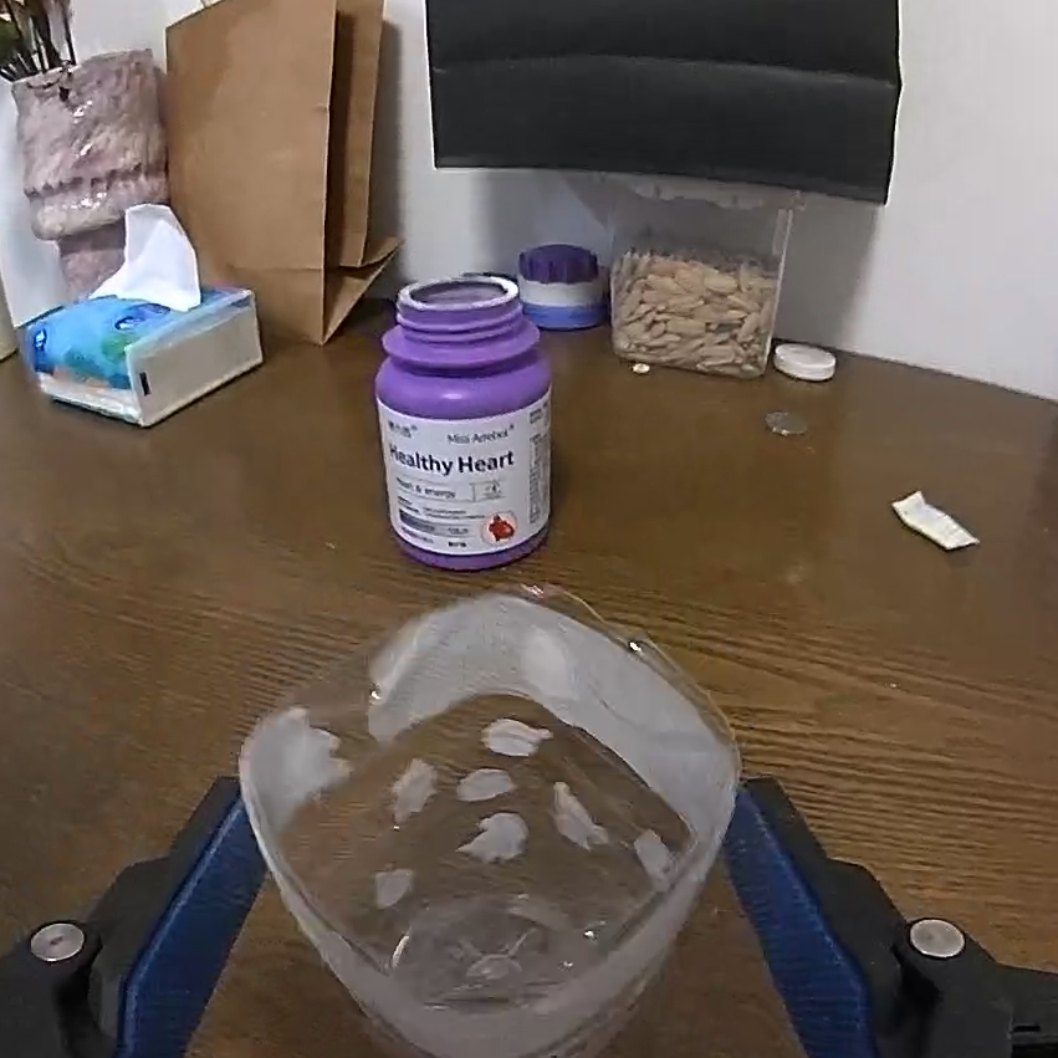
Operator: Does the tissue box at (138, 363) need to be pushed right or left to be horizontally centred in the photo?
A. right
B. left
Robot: A. right
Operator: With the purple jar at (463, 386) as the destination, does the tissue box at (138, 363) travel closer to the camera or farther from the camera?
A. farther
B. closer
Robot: B. closer
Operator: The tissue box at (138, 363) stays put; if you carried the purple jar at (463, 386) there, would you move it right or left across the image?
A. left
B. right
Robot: A. left
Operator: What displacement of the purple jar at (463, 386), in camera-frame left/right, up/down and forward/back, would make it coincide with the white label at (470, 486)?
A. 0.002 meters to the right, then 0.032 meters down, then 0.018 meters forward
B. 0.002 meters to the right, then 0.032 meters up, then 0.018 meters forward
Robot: A. 0.002 meters to the right, then 0.032 meters down, then 0.018 meters forward
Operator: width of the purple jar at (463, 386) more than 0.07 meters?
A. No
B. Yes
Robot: A. No
